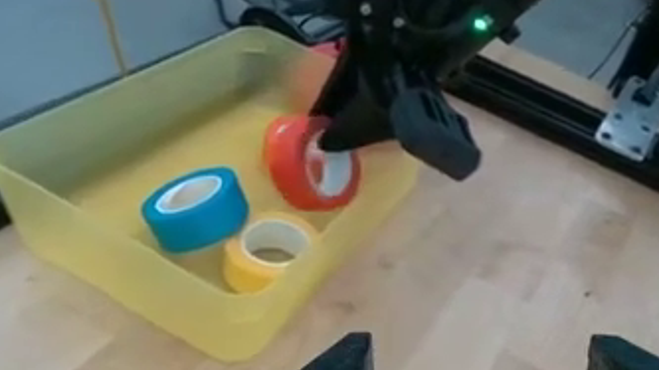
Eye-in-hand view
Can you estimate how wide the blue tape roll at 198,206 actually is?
Maybe 2.2 in.
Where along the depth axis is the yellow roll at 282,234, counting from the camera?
Around 16.4 in.
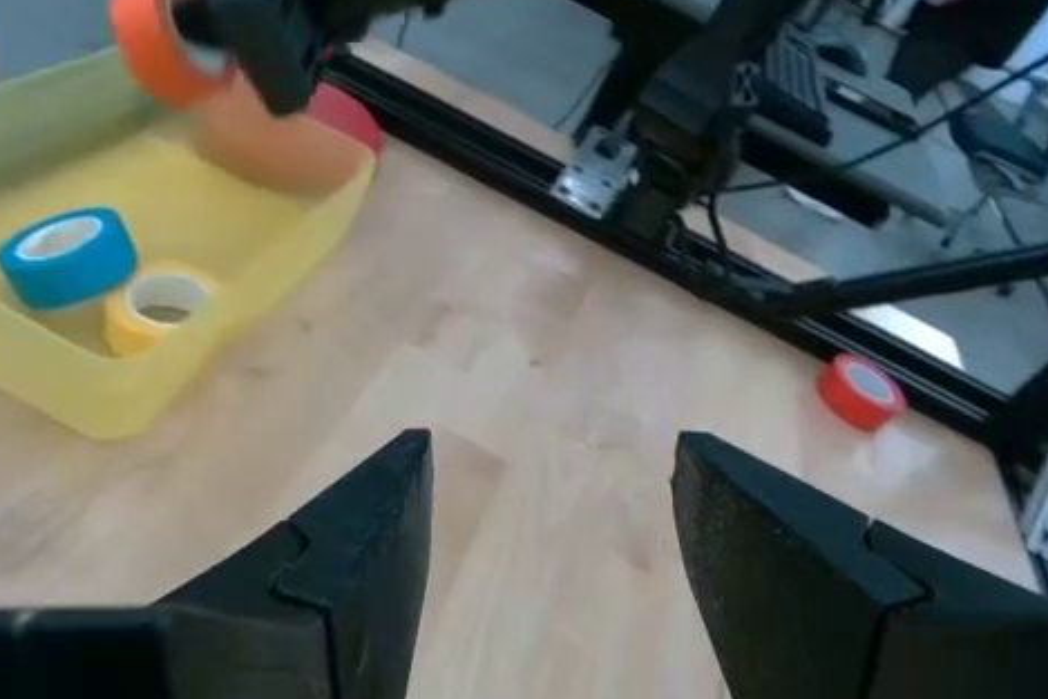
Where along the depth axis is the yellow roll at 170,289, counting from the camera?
Around 15.4 in.
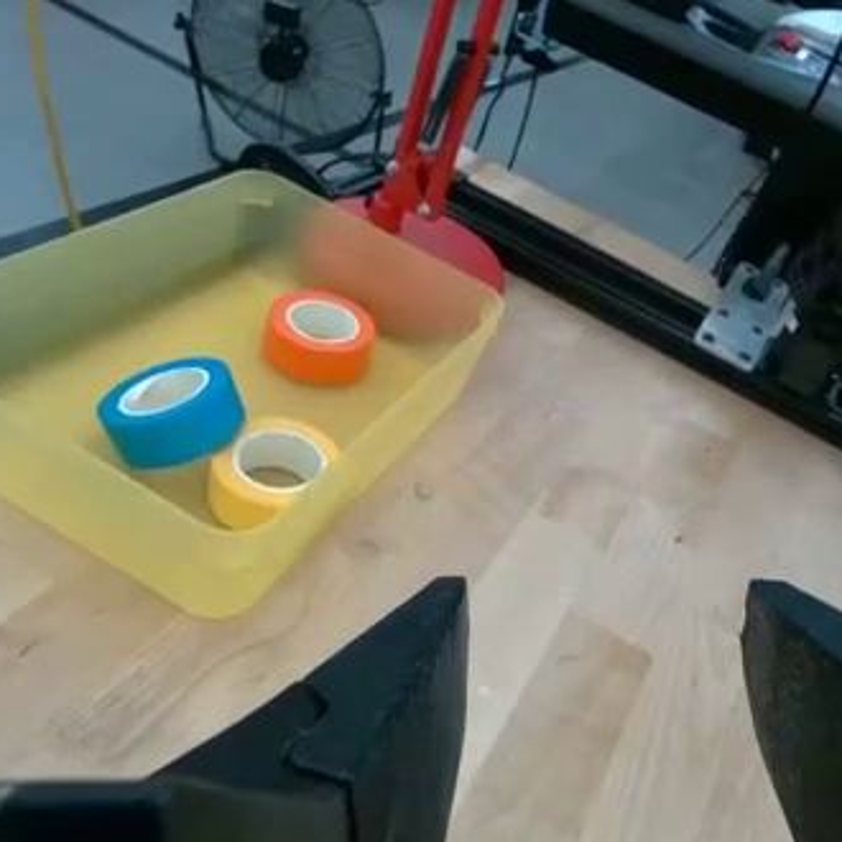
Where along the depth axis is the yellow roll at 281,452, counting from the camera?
Around 15.9 in.
